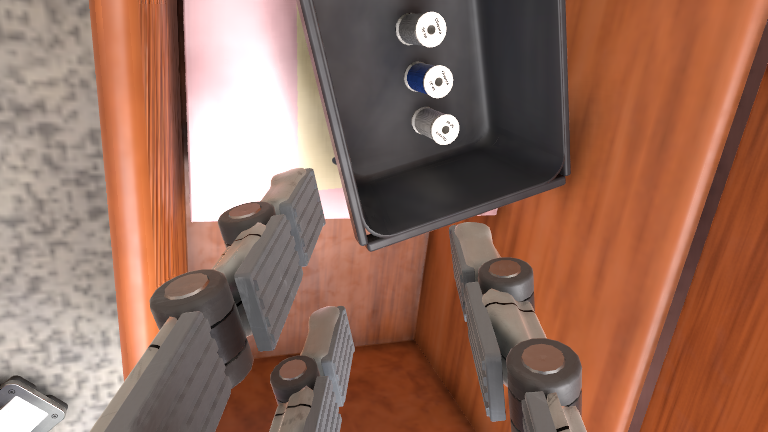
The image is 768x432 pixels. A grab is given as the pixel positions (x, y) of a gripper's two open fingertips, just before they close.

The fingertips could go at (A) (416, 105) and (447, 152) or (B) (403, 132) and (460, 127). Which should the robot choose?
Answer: B

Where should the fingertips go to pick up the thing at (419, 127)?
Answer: [[409, 138], [457, 116]]

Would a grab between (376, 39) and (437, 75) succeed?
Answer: No

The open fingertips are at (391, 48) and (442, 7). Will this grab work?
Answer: Yes

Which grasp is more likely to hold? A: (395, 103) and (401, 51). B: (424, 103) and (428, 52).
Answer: B

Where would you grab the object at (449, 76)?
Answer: [[418, 103], [432, 51]]

